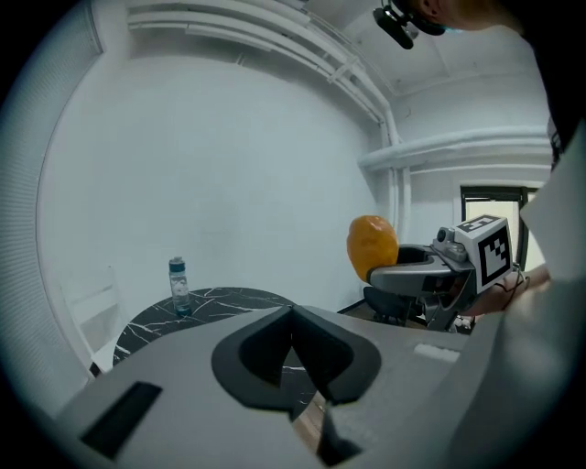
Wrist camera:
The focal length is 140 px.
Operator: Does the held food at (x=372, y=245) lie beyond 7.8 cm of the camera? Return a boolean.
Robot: true
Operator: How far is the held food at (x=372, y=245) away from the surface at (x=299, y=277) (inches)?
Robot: 45.2
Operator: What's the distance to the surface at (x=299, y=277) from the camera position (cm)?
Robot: 123.2
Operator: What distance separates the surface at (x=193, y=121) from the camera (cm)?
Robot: 67.1
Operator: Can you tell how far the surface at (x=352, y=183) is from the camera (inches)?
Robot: 60.5
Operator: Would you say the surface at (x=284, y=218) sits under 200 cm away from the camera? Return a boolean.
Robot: true
